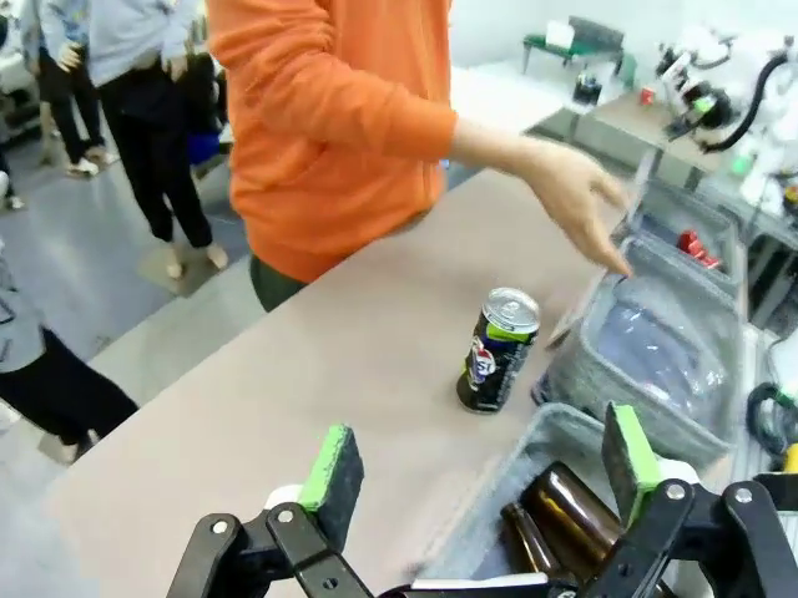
From where this photo was taken, how far away is the dark can at (499, 353)? Report lengths in inches. 16.7 inches
Would a 1 inch slot accommodate the dark can at (499, 353) widthwise? No
What's the depth to the red can at (692, 244)? Report lengths in inches. 27.9 inches
